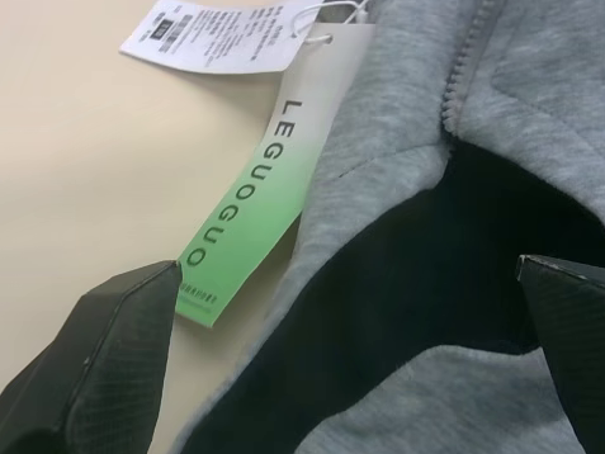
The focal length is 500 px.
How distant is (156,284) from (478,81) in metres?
0.123

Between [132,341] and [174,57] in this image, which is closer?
[132,341]

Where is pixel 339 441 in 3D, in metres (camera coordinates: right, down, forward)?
(0.009, 0.050, 0.116)

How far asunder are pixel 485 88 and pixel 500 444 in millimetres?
104

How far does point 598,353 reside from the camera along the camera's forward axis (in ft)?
0.251

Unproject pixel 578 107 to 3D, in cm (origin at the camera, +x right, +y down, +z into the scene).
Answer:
(8.0, -3.5, 14.6)

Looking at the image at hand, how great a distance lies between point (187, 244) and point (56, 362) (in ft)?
0.421

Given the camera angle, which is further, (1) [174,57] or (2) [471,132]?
(1) [174,57]

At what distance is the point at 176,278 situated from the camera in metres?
0.099

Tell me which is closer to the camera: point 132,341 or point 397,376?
point 132,341

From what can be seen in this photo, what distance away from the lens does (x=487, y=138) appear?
0.495 ft

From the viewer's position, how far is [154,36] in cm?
25.8

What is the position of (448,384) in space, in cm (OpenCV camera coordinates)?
(3.4, 3.7, 11.7)

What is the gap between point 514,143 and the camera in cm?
14.7

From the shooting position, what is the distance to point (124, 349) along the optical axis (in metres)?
0.071

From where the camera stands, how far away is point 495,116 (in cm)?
15.2

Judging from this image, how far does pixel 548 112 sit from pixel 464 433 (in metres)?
0.095

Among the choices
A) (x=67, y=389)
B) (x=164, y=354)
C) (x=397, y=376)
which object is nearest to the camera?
(x=67, y=389)

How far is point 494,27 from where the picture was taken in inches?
6.44

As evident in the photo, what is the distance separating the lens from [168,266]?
9.4 centimetres

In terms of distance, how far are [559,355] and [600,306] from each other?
0.054 ft

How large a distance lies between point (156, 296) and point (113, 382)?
0.070 ft

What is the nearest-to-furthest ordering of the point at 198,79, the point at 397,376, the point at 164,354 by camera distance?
1. the point at 164,354
2. the point at 397,376
3. the point at 198,79
